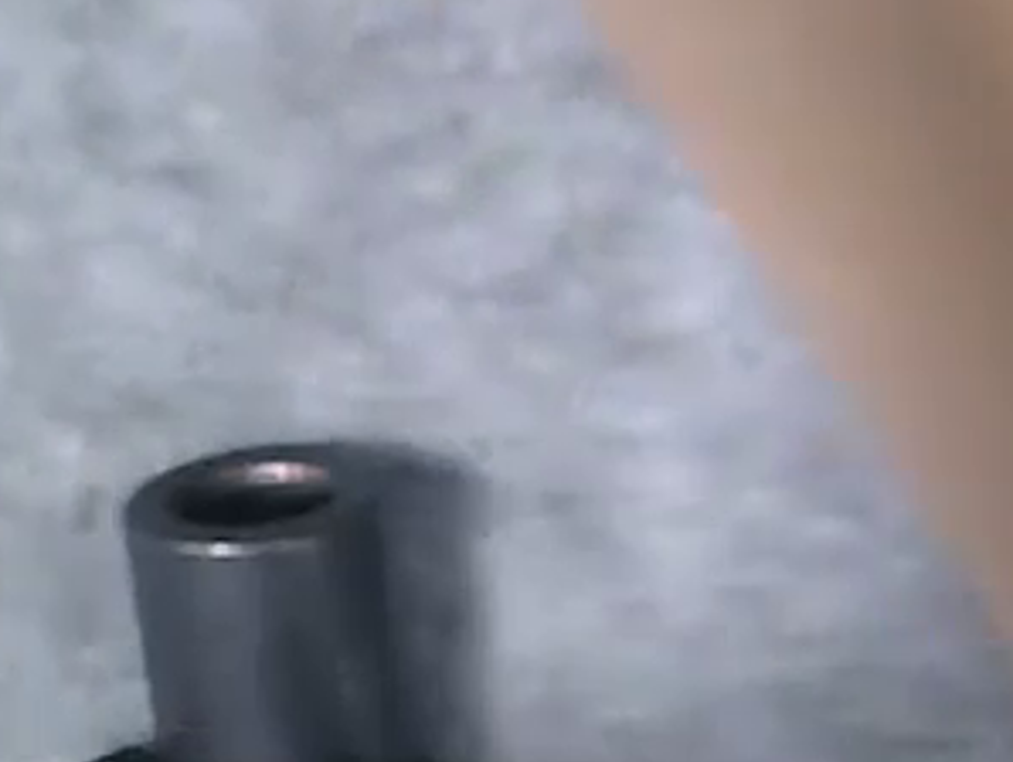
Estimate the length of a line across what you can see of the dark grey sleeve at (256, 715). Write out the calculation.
True span ≈ 1.8 cm
Edge pixels: (158, 726), (409, 700)
Apparent span = √((409 - 158)² + (726 - 700)²) = 252 px
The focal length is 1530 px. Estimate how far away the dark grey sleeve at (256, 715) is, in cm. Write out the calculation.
Distance = focal length · true span / apparent span = 1530 · 1.8 / 252 = 10.9 cm
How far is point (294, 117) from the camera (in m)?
0.10
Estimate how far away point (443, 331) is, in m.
0.11
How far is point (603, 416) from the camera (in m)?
0.11
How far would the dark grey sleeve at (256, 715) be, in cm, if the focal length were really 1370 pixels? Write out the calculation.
Distance = focal length · true span / apparent span = 1370 · 1.8 / 252 = 9.8 cm
